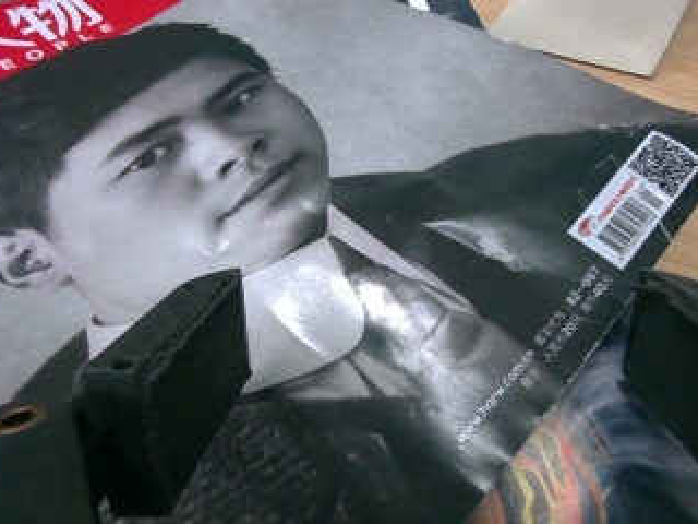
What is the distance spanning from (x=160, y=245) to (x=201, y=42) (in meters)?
0.10

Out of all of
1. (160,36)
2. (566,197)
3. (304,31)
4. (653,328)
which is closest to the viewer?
(653,328)

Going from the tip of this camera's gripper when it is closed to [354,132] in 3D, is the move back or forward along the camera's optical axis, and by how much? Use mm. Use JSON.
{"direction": "forward", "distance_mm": 25}

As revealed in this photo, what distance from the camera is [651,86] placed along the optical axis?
197 millimetres

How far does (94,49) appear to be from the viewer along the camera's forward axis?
0.631 ft

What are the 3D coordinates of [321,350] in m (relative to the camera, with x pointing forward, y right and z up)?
(0.101, -0.006, -0.019)

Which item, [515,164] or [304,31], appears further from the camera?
[304,31]

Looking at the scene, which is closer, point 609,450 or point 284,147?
point 609,450

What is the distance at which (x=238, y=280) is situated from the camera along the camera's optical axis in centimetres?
8.5

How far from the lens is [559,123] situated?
118 millimetres

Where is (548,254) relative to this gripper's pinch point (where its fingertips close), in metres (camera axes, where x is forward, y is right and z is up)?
(-0.009, 0.025, 0.008)

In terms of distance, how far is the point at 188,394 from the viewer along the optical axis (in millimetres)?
69

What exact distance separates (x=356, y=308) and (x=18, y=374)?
2.74 inches

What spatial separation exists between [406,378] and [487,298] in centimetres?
2.5

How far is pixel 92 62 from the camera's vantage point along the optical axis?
0.19 m

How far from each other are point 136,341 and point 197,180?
8.3 cm

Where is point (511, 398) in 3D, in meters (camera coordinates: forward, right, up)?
(0.090, 0.032, -0.027)

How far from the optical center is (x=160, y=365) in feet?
0.21

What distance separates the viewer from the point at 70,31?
0.20m

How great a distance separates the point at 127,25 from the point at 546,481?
0.22 metres

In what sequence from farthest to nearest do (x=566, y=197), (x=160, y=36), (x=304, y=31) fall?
(x=160, y=36) > (x=304, y=31) > (x=566, y=197)

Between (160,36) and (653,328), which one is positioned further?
(160,36)

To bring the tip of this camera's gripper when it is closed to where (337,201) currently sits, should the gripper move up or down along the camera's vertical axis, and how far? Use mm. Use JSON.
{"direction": "up", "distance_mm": 22}

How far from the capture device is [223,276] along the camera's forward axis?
0.09m

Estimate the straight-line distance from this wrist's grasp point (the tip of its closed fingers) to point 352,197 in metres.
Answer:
0.03

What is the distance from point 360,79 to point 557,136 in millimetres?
63

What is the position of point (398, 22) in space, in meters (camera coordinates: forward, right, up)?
(0.160, 0.017, 0.081)
